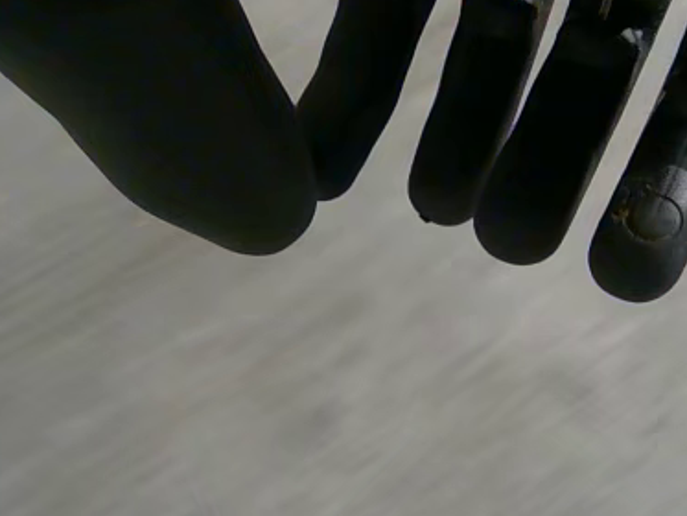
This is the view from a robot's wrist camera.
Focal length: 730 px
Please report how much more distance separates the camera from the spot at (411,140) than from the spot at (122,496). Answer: approximately 8 cm
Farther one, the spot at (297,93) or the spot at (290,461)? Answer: the spot at (297,93)
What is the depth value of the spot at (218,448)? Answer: approximately 53 cm
